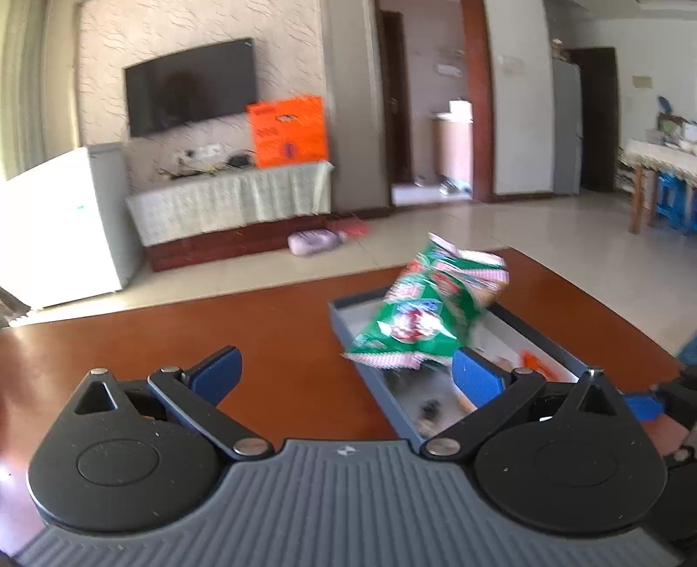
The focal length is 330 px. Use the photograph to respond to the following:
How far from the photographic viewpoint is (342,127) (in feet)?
6.73

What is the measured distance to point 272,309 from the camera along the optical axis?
45.5 cm

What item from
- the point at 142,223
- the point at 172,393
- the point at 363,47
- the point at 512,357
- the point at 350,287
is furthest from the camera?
the point at 363,47

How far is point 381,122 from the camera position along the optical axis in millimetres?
2100

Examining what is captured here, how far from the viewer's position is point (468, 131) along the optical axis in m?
2.68

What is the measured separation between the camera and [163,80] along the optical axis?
5.219 feet

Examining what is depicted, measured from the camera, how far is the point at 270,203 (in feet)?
5.86

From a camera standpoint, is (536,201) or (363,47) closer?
(363,47)

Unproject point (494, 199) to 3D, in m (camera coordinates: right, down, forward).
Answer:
(1.262, -0.628, 2.550)

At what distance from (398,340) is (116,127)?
2.43 metres

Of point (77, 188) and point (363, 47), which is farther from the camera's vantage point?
point (363, 47)

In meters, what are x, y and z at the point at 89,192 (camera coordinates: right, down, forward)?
(-1.370, -0.423, 1.273)

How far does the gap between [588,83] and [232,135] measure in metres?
4.04

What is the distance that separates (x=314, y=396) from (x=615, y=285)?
1.62 meters

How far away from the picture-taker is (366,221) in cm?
228.9

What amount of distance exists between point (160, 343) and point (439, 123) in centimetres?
343.1

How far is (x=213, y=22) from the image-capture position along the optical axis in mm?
1566
